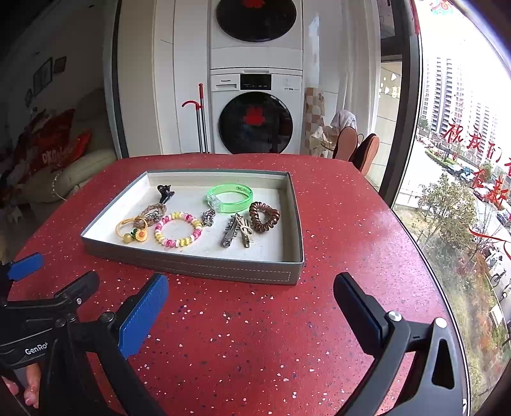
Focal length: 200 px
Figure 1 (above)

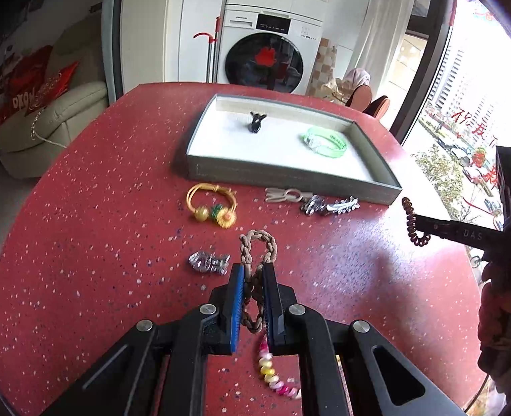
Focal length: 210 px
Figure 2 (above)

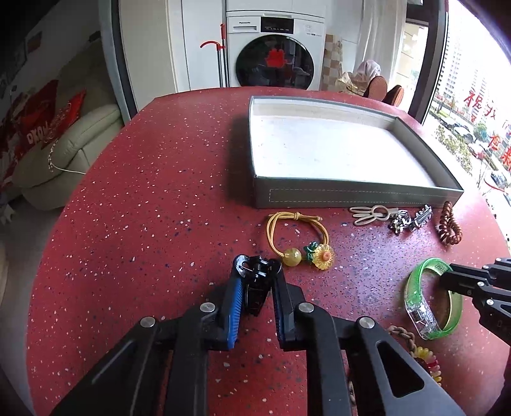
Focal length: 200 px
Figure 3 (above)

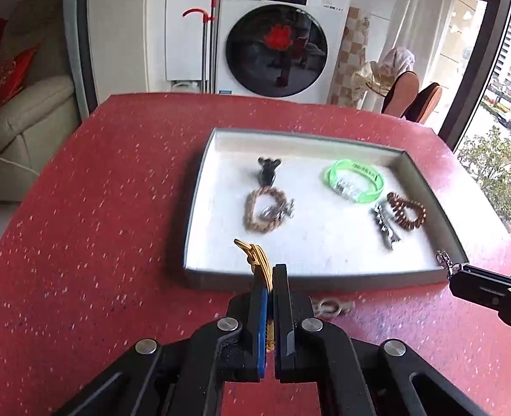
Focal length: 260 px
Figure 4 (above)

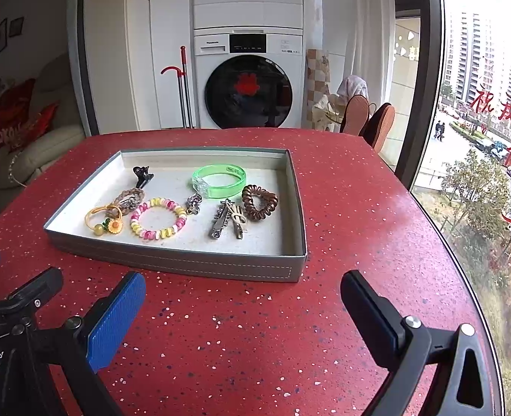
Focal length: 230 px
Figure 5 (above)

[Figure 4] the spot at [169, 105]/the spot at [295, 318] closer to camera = The spot at [295, 318].
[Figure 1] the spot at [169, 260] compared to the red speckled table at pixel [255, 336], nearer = The red speckled table at pixel [255, 336].
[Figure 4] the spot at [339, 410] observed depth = 46 mm.
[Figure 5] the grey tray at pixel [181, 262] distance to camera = 188 mm.
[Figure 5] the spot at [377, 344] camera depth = 68 mm.
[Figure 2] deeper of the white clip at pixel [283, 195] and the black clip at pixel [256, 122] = The black clip.
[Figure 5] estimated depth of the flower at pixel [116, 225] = 235 mm.
